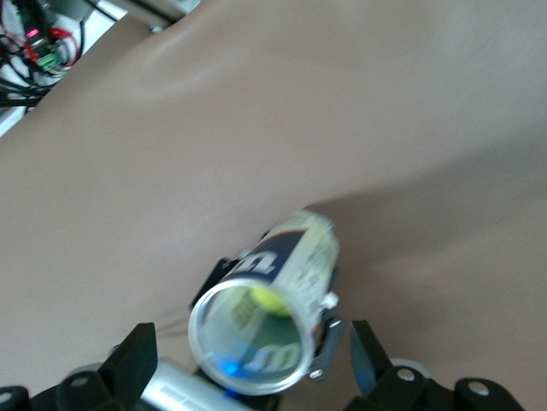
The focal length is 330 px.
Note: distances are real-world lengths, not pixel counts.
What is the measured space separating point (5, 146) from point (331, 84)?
1.788 ft

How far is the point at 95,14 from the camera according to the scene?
452 mm

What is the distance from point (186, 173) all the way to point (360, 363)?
35.9 cm

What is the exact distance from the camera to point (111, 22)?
442 mm

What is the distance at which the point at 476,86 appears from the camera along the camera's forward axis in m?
0.314

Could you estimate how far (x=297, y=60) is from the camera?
36.5 cm

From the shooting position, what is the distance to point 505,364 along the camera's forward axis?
0.349 meters

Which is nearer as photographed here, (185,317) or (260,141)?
(260,141)

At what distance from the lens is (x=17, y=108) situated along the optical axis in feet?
1.738

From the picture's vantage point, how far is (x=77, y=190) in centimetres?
51.0

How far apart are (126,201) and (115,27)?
23.3cm

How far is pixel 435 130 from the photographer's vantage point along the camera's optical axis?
332mm

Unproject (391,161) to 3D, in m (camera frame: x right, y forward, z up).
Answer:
(0.123, 0.352, 0.048)

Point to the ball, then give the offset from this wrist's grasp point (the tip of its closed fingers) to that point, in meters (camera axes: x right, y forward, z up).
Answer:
(261, 302), offset (-0.001, 0.105, -0.018)

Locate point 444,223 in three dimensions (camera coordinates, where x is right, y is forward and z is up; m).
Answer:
(0.177, 0.345, -0.017)

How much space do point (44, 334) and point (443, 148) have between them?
715mm

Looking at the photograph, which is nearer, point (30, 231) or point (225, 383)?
point (225, 383)

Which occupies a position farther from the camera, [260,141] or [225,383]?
[260,141]
